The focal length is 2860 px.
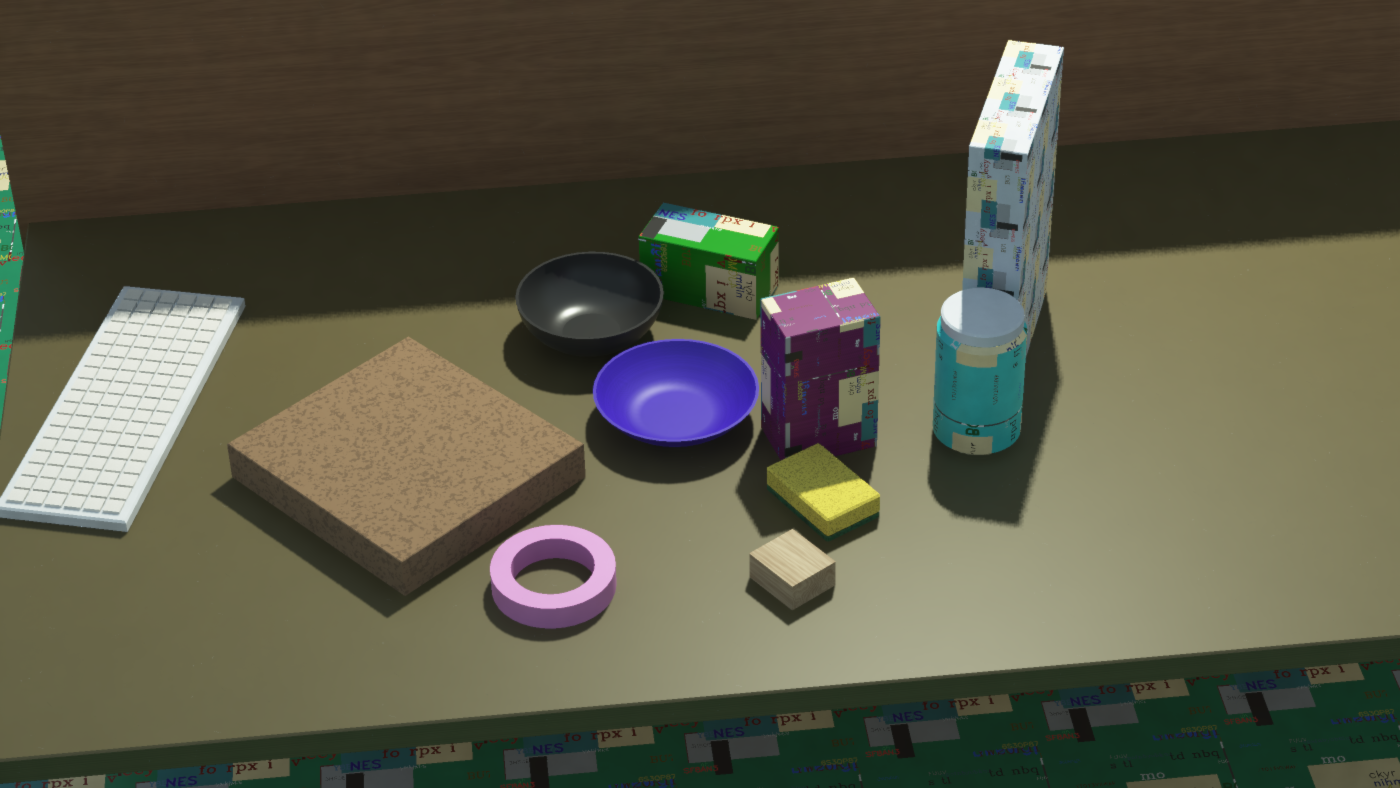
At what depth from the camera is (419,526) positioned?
8.522 feet

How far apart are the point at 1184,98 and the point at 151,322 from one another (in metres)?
1.139

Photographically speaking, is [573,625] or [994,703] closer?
[573,625]

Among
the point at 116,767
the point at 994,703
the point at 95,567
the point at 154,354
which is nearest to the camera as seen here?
the point at 116,767

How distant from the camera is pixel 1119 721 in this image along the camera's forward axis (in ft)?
10.872

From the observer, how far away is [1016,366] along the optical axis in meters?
2.673

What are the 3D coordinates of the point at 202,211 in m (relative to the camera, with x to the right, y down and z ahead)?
(-0.536, -0.197, 3.076)

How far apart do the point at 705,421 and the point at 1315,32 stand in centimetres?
84.6

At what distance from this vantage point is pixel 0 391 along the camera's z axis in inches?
151.22

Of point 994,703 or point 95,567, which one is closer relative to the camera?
point 95,567

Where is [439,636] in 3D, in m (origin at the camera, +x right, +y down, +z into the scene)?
(-0.232, 0.216, 2.543)

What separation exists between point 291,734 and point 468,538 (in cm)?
26.9

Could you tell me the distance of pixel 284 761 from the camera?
3286mm

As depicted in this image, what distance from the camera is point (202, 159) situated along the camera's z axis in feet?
9.972

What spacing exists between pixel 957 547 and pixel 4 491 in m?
0.896

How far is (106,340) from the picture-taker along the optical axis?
9.412ft

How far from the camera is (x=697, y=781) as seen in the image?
10.663 ft
